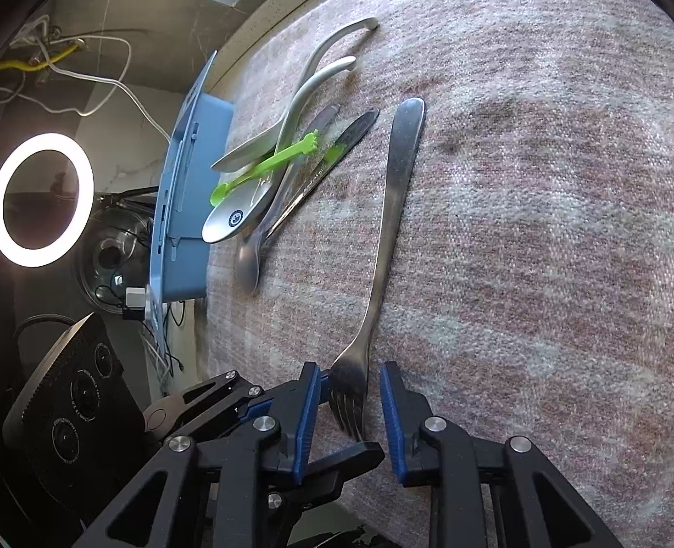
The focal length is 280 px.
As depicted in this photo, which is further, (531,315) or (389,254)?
(389,254)

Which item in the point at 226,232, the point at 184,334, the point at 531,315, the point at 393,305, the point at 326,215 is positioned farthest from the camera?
the point at 184,334

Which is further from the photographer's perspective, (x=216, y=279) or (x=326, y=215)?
(x=216, y=279)

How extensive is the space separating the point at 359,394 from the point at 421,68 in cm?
16.3

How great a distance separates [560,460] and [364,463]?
0.256 feet

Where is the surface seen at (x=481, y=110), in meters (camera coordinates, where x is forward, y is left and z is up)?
(0.087, -0.055, 0.065)

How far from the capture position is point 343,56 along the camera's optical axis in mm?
149

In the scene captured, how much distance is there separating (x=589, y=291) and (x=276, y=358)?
0.591ft

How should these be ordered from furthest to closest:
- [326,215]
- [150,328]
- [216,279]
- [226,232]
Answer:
[150,328], [216,279], [226,232], [326,215]

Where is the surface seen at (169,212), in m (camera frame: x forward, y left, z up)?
(0.255, 0.176, 0.067)

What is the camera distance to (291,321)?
17.3 centimetres

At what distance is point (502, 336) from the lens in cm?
8.3

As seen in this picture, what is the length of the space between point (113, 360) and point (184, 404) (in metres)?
0.053

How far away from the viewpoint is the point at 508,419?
77 millimetres

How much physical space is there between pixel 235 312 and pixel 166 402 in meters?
0.103

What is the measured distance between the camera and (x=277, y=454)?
0.219 ft

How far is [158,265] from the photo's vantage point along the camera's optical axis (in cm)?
39.0

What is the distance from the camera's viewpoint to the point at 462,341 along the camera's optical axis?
9.4cm

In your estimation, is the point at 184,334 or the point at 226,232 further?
the point at 184,334

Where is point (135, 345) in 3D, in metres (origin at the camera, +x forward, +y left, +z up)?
(0.727, 0.657, -0.214)

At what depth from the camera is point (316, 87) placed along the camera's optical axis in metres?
0.140

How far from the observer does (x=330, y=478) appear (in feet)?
0.294

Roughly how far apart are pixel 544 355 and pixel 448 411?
0.144ft
